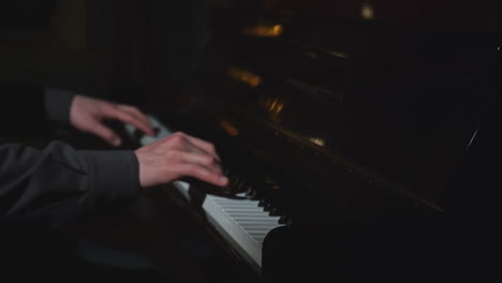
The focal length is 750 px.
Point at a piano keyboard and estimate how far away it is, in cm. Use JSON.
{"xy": [224, 208], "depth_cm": 179.9}
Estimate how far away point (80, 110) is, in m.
2.388
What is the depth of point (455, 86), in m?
1.729
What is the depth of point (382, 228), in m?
1.567
